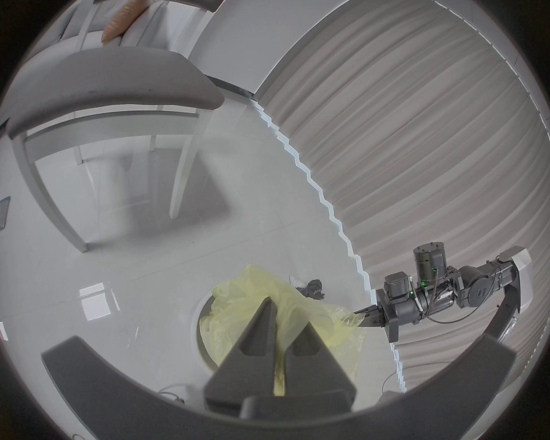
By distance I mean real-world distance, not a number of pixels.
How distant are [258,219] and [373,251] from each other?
1.072 metres

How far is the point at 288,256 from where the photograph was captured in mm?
752

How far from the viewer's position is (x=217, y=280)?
0.485 metres

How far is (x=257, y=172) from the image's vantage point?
939mm

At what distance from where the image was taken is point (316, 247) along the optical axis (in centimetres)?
94.8

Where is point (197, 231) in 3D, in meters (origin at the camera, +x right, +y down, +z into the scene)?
(-0.294, 0.039, 0.520)

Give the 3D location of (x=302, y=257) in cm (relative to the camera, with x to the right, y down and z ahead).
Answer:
(15.1, 20.9, 81.7)

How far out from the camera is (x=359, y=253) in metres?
1.232

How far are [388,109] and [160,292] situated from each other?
1737 millimetres

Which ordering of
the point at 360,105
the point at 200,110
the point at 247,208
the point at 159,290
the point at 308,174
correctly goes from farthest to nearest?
the point at 308,174 > the point at 360,105 > the point at 247,208 > the point at 159,290 > the point at 200,110

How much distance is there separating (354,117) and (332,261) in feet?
3.941

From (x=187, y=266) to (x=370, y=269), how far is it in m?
1.404

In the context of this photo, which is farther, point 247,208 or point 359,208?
point 359,208

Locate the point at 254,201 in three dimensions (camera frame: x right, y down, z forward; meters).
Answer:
(-0.113, -0.101, 0.789)

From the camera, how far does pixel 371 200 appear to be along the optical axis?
110.7 centimetres

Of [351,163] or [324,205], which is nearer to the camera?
[351,163]

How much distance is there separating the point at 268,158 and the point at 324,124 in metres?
0.688

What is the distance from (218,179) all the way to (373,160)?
1150 mm

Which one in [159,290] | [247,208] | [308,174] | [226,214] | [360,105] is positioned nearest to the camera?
[159,290]

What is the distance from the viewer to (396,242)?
1.019 meters

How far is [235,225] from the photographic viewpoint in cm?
64.2

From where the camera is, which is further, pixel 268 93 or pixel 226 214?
pixel 268 93

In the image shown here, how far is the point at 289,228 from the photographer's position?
868 millimetres
